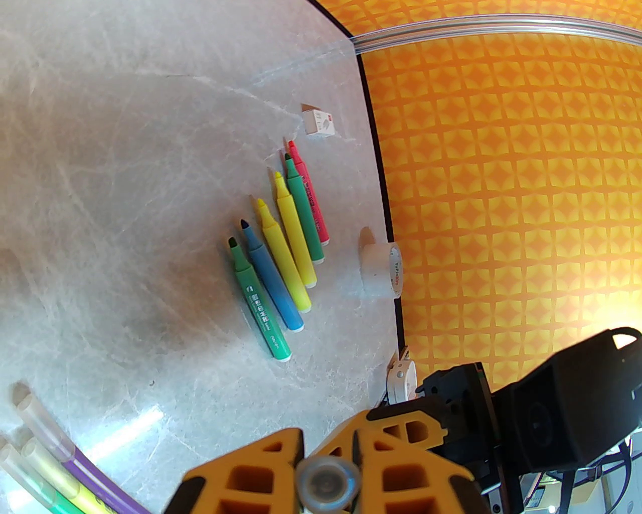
How far does the camera sit from the spot at [463, 349]? Use a full sentence.

The distance between the lens and the spot at [463, 349] is 730 mm.

How far does the camera sit from the spot at [474, 127]? Use a full sentence.

The distance between the lens and the spot at [474, 127] is 605 mm.

How far does the camera sit from the spot at [428, 404]? Use a full sentence.

The distance between the lens and the spot at [428, 404] is 145 mm.

How far does the camera sit from the spot at [134, 204]? Use a full sentence.

The distance between the lens and the spot at [134, 204] is 178 mm.

How far does the camera sit from the spot at [476, 354]? Use a full sentence.

The distance between the lens and the spot at [476, 354] is 716 mm.

